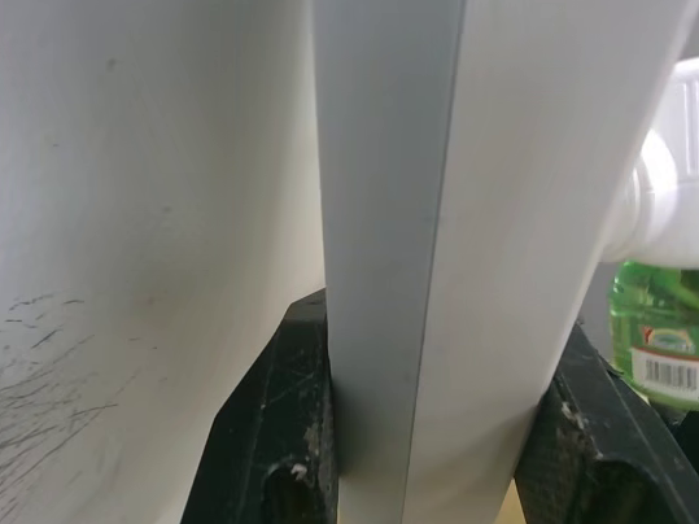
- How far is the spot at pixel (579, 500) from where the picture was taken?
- 57 millimetres or so.
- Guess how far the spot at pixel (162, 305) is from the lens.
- 120 millimetres.
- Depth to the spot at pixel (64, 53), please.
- The depth is 67 millimetres.
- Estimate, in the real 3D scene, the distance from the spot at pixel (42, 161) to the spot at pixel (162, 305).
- Around 54 millimetres, point to point.
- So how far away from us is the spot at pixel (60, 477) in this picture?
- I'd estimate 110 millimetres.
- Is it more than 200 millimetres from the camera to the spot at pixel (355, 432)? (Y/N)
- N
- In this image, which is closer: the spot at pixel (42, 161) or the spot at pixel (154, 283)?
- The nearer one is the spot at pixel (42, 161).
